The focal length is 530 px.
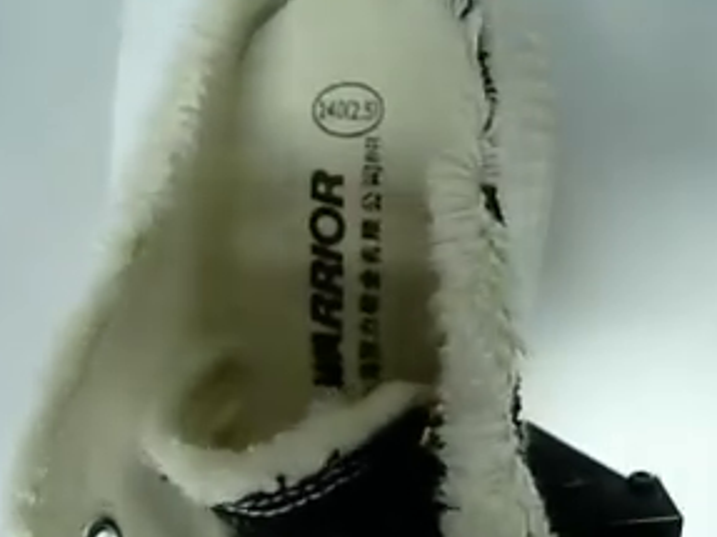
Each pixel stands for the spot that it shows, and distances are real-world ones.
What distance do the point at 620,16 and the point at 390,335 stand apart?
103 mm

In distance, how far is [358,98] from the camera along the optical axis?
0.108 metres

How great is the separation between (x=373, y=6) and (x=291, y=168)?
0.040 metres

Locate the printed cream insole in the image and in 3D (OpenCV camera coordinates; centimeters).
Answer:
(343, 256), at (-0.3, -0.3, 11.1)

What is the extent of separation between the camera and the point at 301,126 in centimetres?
11.3

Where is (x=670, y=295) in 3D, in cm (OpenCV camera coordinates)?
(8.3, 0.8, 12.5)

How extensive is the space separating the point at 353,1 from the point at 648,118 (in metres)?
0.082

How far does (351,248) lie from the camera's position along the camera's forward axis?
0.111 m

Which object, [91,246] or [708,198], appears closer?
[708,198]

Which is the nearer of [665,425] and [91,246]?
[665,425]

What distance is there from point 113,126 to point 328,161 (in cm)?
10.2

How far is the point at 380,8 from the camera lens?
0.106m

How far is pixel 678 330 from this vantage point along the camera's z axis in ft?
0.412

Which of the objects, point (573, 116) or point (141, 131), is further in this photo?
point (141, 131)

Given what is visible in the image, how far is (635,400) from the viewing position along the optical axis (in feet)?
0.432

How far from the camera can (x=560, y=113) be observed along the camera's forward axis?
0.415 feet

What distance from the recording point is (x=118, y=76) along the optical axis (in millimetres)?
164

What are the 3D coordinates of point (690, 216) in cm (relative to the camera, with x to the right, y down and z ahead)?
(8.7, -1.4, 12.0)
